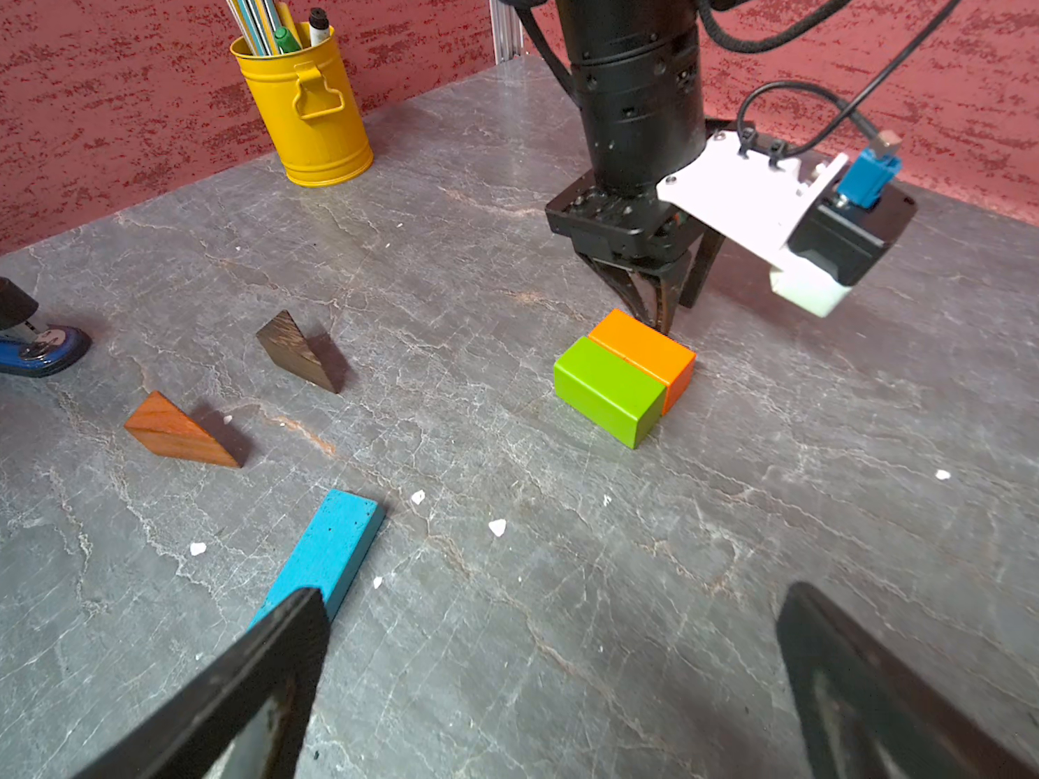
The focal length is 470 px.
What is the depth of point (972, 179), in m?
0.430
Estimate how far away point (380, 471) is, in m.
0.274
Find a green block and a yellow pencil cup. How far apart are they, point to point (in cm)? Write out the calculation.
Green block: at (602, 384), depth ≈ 26.9 cm
Yellow pencil cup: at (299, 84), depth ≈ 41.7 cm
Difference across the image ≈ 34.6 cm
Depth difference = 41.7 − 26.9 = 14.8 cm
Straight-line distance = √(difference across the image² + depth difference²) = √(34.6² + 14.8²) = 37.6 cm
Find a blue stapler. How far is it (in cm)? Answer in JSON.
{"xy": [5, 344], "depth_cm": 33.7}
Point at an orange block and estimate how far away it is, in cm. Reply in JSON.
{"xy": [644, 346], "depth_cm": 28.4}
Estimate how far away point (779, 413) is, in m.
0.285
